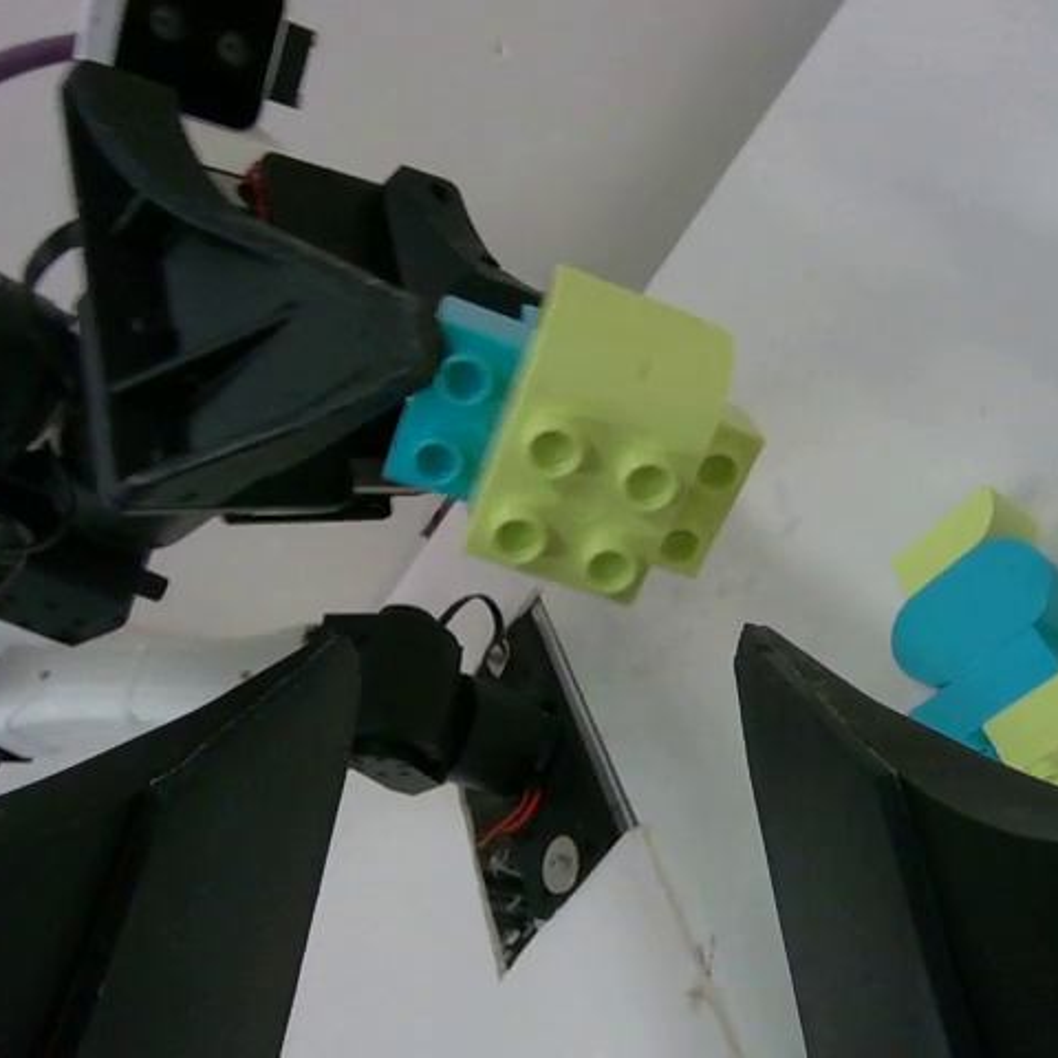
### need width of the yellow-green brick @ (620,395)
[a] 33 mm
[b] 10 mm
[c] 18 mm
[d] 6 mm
a

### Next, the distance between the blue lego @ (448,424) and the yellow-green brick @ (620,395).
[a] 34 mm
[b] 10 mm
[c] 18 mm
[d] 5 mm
a

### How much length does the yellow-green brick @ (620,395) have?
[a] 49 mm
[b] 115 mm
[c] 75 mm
a

